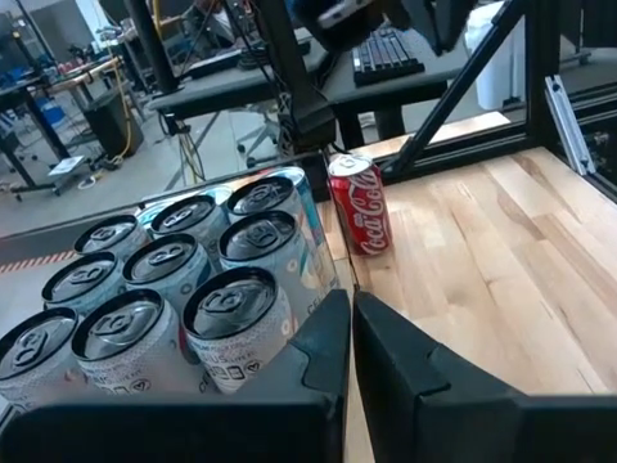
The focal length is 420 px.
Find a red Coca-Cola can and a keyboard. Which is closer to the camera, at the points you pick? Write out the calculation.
Red Coca-Cola can: at (355, 180), depth ≈ 48.1 cm
Keyboard: at (383, 59), depth ≈ 96.2 cm
Depths: 48.1 < 96.2
Closer to the camera: red Coca-Cola can
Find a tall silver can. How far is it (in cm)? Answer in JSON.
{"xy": [32, 372], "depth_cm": 22.3}
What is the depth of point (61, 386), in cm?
22.5
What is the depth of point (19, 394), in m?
0.224
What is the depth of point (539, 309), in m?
0.407
